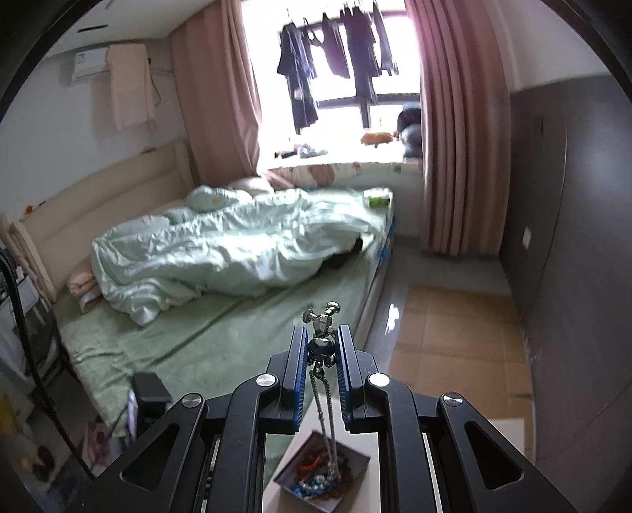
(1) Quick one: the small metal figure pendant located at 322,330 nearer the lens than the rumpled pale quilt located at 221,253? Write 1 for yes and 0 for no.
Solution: 1
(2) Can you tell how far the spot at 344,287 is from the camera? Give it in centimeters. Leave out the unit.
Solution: 74.6
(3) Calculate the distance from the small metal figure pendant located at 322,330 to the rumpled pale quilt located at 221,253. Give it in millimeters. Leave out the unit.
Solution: 800
